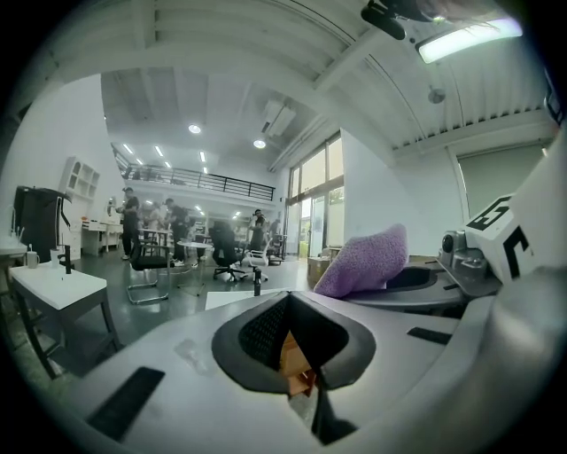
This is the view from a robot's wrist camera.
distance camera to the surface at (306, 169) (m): 5.1
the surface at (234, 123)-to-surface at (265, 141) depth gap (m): 1.0
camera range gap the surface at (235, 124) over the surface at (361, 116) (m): 2.7
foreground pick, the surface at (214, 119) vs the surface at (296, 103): surface at (296, 103)
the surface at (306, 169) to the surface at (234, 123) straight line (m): 3.3
